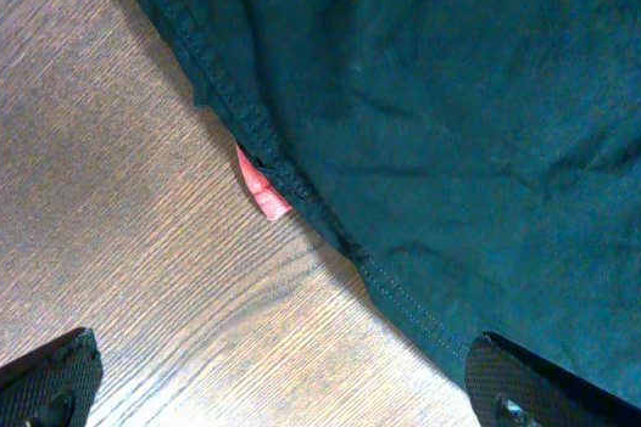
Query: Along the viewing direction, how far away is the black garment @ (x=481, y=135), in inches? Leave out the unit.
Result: 8
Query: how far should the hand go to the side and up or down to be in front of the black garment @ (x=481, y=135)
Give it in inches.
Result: right by 4; up by 1
